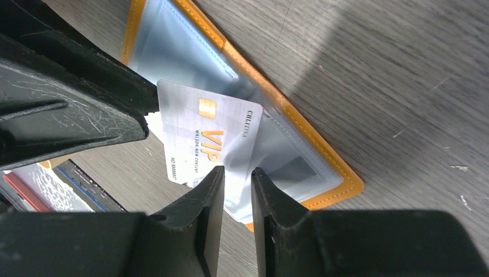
What distance is the orange stitched wallet from the robot's fingertips, in inches? A rough figure will do. Digits only. -> 3
hand lined up w/ the credit card to within 0.5 inches? (Y/N) -> N.
